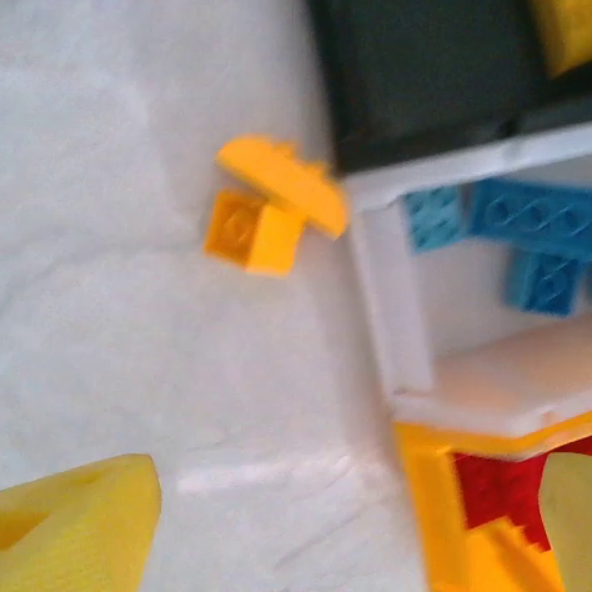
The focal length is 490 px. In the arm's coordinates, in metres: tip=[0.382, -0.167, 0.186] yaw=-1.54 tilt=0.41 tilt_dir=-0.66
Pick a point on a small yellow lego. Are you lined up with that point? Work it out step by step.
Small yellow lego: at (580, 24)
Going straight down, the gripper lands at: (261, 318)
Gap right in the picture: about 0.158 m
Gap up in the picture: about 0.145 m
Picture right, in the arm's axes = (cos(yaw), sin(yaw)) = (cos(-1.54), sin(-1.54)) = (0.031, -1.000)
Picture up, in the arm's axes = (-sin(yaw), cos(yaw)) = (1.000, 0.031)
Move = gap right * picture right + gap up * picture up = 0.158 * (0.031, -1.000) + 0.145 * (1.000, 0.031) = (0.150, -0.154) m
New position = tip + move = (0.382, -0.167) + (0.150, -0.154) = (0.532, -0.321) m
Distance to move = sqrt(0.150^2 + (-0.154)^2) = 0.215 m
Lined up (within 0.02 m)? 0.215 >= 0.02, so no
